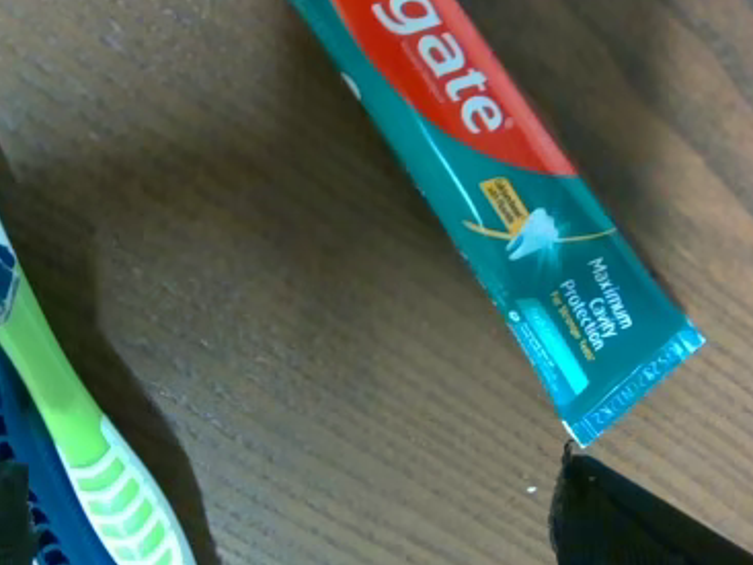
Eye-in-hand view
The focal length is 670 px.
**If the toothpaste tube were dragged vertically to the bottom of the photo, would the bottom-right quarter contain it?**
Yes

**If the image were mistakenly rotated 180 degrees, which side of centre would the toothpaste tube land on, right or left?**
Left

